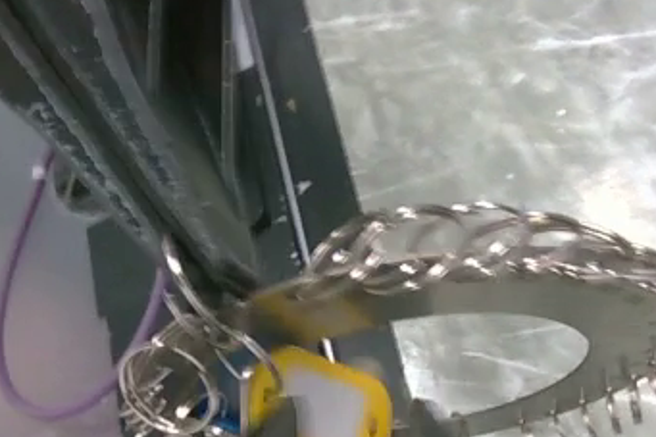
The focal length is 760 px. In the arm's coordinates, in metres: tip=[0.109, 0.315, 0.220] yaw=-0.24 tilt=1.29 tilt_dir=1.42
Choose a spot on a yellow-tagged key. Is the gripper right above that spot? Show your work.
Yellow-tagged key: pixel (345, 401)
Spot straight below the gripper: (369, 430)
Error right in the image ≈ -0.003 m
Error up in the image ≈ 0.005 m
Image right, in the arm's axes = (cos(yaw), sin(yaw)) = (cos(-0.24), sin(-0.24)) = (0.971, -0.238)
Image up, in the arm's axes = (-sin(yaw), cos(yaw)) = (0.238, 0.971)
Move = error right × image right + error up × image up = -0.003 × (0.971, -0.238) + 0.005 × (0.238, 0.971) = (-0.002, 0.006) m
Goal = tip + move = (0.109, 0.315) + (-0.002, 0.006) = (0.107, 0.321) m
Length of the move = √((-0.002)² + 0.006²) = 0.006 m
Lined up (within 0.02 m)? 0.006 < 0.02, so yes
